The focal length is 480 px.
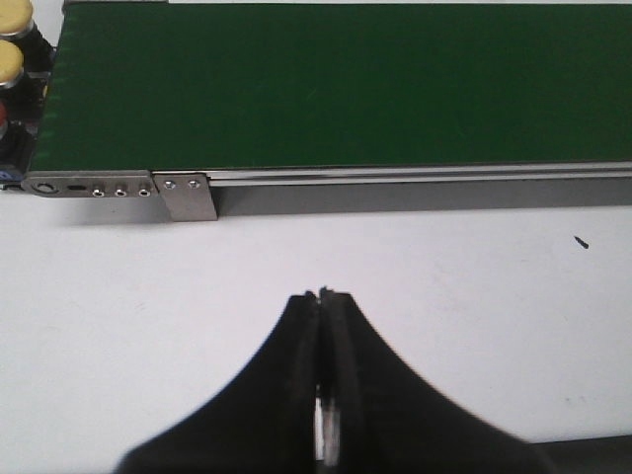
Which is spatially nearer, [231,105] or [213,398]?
[213,398]

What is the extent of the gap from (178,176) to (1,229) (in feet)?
0.51

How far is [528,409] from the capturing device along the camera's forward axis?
1.064ft

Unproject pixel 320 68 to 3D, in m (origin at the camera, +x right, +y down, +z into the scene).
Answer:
(0.003, -0.107, 0.354)

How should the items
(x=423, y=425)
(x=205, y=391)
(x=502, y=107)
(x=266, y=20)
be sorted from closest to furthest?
(x=423, y=425), (x=205, y=391), (x=502, y=107), (x=266, y=20)

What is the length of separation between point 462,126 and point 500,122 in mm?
27

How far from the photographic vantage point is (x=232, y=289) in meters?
0.35

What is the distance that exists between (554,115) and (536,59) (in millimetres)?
51

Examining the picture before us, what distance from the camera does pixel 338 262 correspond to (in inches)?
14.31

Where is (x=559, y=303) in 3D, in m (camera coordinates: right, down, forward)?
(0.178, 0.065, 0.358)

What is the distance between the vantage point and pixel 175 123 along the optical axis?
327 millimetres

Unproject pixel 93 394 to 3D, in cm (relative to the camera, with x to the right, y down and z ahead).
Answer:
(-14.4, 11.6, 31.4)

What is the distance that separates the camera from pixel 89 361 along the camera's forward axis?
32.3cm

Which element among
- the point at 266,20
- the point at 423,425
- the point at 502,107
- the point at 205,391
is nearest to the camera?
the point at 423,425

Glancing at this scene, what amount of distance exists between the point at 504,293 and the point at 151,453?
34.4 centimetres

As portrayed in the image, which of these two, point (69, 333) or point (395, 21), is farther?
point (395, 21)

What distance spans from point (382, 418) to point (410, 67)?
32.7 centimetres

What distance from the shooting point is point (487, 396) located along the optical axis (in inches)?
12.87

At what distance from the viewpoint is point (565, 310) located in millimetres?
356

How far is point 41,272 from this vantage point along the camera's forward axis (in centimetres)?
34.8

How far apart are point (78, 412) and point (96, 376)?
0.02 metres

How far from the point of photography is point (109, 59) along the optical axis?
34.7cm
